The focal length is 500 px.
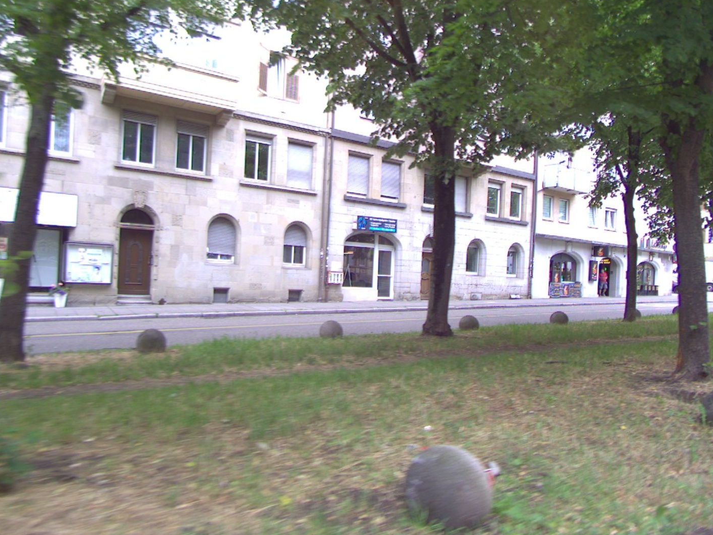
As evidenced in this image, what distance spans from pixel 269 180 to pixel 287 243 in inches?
192

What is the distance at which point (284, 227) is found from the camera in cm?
2014

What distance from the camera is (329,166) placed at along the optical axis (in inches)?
821

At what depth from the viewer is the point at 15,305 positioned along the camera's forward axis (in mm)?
14392

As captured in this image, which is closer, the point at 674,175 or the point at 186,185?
the point at 674,175

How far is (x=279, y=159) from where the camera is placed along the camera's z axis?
1953 centimetres

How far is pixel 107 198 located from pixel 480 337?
1289 cm

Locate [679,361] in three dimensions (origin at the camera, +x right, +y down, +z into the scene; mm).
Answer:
(3988, 1128, 6439)

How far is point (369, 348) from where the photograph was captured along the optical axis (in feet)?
26.0

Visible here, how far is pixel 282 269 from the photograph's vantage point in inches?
776

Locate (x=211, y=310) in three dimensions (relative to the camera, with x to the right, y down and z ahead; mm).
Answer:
(-4612, 1310, 15550)

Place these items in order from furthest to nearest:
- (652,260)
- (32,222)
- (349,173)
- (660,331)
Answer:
(652,260) > (349,173) > (32,222) > (660,331)

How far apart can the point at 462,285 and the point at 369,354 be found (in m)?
18.6

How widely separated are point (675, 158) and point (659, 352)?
10.5 feet

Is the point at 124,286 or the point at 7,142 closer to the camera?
the point at 7,142

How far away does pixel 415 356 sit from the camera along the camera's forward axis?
693 cm

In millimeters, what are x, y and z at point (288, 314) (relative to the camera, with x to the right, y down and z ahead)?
(-2066, 1379, 14941)

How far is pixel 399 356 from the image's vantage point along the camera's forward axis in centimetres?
777

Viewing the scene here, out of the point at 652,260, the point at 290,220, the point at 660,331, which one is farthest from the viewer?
the point at 652,260

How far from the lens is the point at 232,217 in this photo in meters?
18.6

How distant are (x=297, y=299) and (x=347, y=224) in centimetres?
405

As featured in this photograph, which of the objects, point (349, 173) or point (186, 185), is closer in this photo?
point (186, 185)

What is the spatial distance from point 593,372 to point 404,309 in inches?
465
